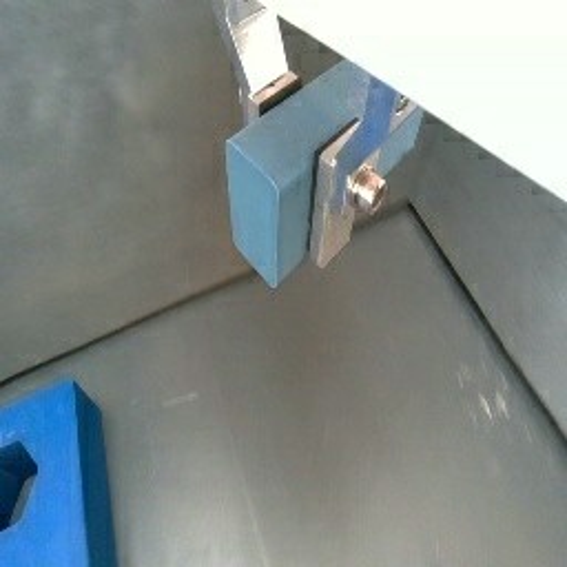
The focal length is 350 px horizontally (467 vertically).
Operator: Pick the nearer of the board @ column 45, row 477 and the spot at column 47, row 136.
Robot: The board @ column 45, row 477.
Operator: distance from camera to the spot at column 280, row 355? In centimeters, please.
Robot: 31.3 centimeters.
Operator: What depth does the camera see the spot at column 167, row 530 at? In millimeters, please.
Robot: 251 millimeters.
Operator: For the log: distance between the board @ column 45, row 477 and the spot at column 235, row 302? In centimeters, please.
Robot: 17.8 centimeters.
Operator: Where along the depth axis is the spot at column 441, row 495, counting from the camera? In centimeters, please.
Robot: 26.6 centimeters.
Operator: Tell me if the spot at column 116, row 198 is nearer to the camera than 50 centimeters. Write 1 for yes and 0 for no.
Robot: 1
